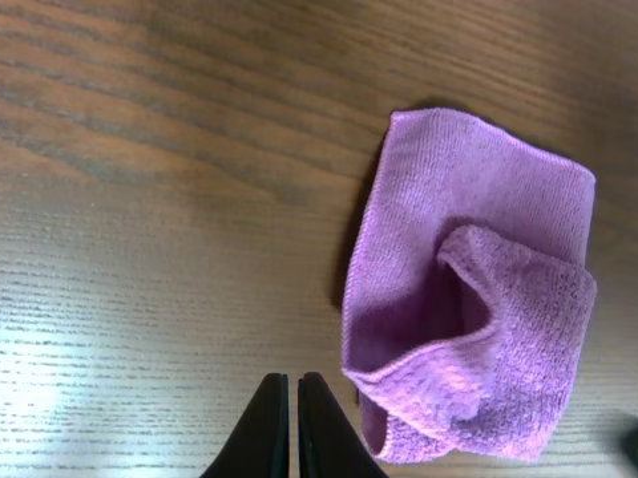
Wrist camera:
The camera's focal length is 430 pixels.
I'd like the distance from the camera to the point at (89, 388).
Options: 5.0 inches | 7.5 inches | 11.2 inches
7.5 inches
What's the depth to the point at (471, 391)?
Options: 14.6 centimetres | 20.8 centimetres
20.8 centimetres
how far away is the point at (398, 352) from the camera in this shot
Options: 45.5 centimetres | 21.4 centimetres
21.4 centimetres
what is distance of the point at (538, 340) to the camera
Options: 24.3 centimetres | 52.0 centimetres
24.3 centimetres
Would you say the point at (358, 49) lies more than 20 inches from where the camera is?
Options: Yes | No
No
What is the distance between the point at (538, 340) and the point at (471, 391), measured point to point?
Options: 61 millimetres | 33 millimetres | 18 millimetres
61 millimetres
